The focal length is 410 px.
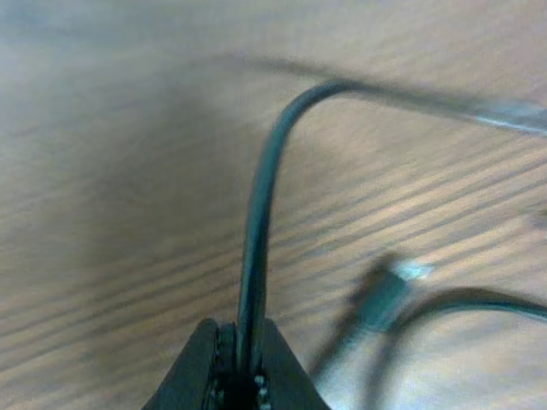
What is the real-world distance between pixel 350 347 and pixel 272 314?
0.102ft

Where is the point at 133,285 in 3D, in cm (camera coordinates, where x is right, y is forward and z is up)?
(-5.5, 15.7, -3.1)

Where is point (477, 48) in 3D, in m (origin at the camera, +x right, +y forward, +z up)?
(0.093, 0.194, 0.072)

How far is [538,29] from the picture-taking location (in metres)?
0.200

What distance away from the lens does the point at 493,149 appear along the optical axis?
0.183m

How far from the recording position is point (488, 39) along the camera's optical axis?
7.72 inches

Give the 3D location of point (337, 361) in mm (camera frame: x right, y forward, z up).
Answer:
(23, 157, -58)

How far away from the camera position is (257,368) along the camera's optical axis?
7.4 cm

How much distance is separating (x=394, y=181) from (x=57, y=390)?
0.506 ft

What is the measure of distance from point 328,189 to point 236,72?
6.6 cm

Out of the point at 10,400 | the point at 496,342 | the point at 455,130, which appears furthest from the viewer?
the point at 455,130

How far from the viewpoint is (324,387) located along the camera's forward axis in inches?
6.08

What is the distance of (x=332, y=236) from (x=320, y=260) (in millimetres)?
11

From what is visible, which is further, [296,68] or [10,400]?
[296,68]

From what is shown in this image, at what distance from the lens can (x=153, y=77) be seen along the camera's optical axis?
17.8cm

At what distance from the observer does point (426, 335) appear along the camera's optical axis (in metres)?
0.162

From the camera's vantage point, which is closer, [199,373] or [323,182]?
[199,373]

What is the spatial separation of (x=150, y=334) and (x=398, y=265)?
0.100 m

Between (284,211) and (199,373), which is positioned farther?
(284,211)

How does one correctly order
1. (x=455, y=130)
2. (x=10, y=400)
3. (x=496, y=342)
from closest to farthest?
(x=10, y=400) → (x=496, y=342) → (x=455, y=130)

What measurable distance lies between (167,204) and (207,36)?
81mm

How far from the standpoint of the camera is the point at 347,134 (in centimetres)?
17.9

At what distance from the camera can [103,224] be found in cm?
16.1
